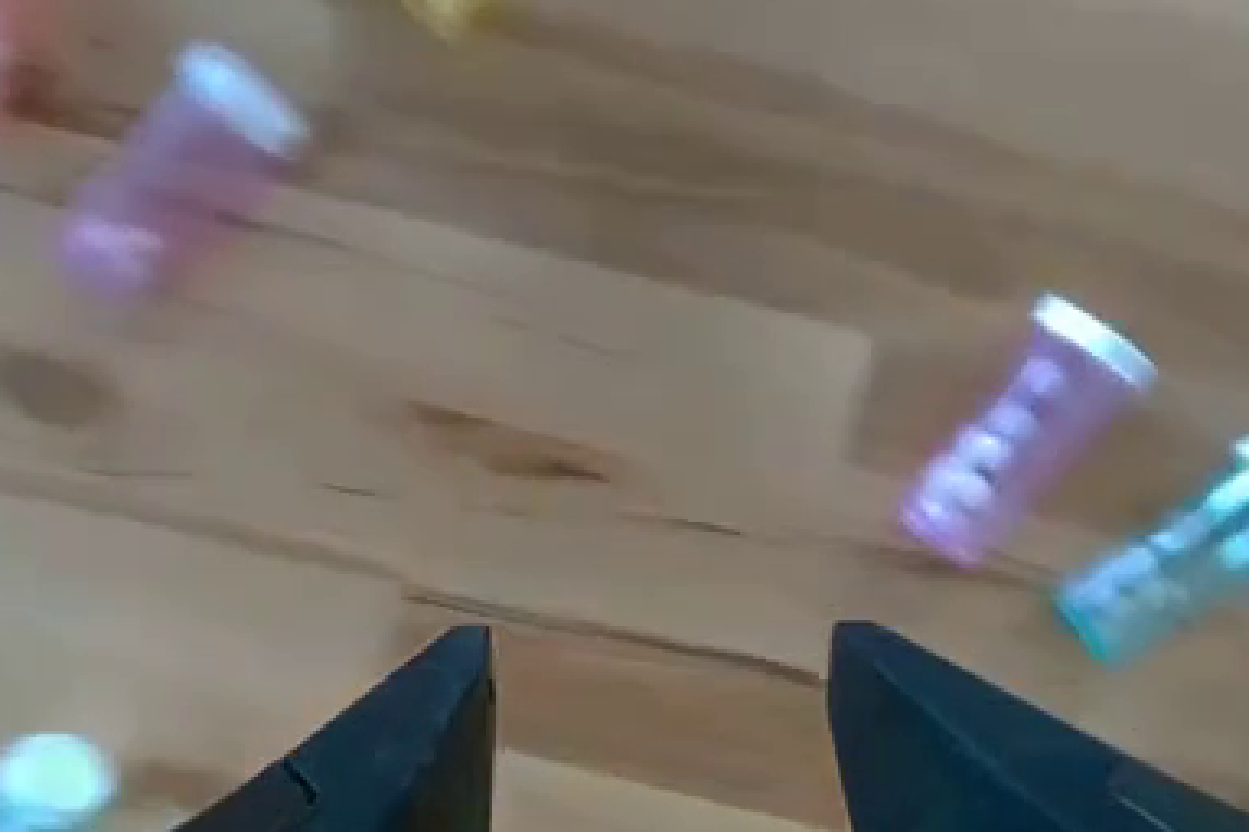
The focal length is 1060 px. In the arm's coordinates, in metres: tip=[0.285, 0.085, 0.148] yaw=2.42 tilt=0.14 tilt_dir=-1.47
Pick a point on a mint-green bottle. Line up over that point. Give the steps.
Mint-green bottle: pixel (1195, 549)
Going straight down, the gripper lands at: (690, 389)
Offset right in the image ≈ 0.130 m
Offset up in the image ≈ -0.040 m
Image right, in the arm's axes = (cos(yaw), sin(yaw)) = (cos(2.42), sin(2.42)) = (-0.751, 0.661)
Image up, in the arm's axes = (-sin(yaw), cos(yaw)) = (-0.661, -0.751)
Move = offset right × image right + offset up × image up = 0.130 × (-0.751, 0.661) + (-0.040) × (-0.661, -0.751) = (-0.071, 0.116) m
Goal = tip + move = (0.285, 0.085) + (-0.071, 0.116) = (0.214, 0.201) m
Length of the move = √((-0.071)² + 0.116²) = 0.136 m
Lined up to begin with (within 0.02 m)? 0.136 ≥ 0.02, so no
